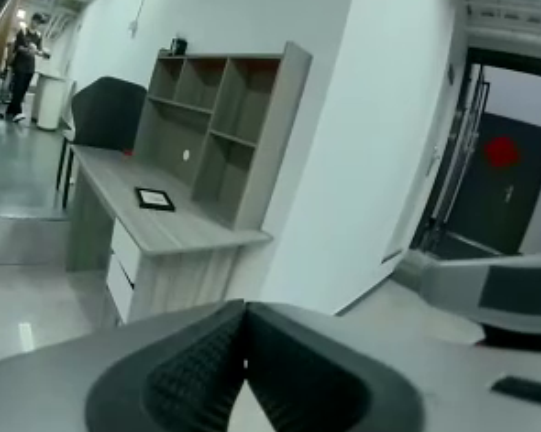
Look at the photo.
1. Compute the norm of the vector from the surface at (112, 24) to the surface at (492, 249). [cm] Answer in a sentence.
The distance separating the surface at (112, 24) and the surface at (492, 249) is roughly 547.4 cm.
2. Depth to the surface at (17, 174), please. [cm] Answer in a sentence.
The surface at (17, 174) sits 153.9 cm from the camera.
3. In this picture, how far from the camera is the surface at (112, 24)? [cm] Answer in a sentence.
Relative to the camera, the surface at (112, 24) sits at a depth of 214.8 cm.
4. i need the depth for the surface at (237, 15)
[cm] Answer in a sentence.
The distance from the camera to the surface at (237, 15) is 100.5 cm.
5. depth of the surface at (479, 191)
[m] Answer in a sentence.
The estimated depth of the surface at (479, 191) from the camera is 3.462 m.
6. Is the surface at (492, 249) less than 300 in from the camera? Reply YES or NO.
YES
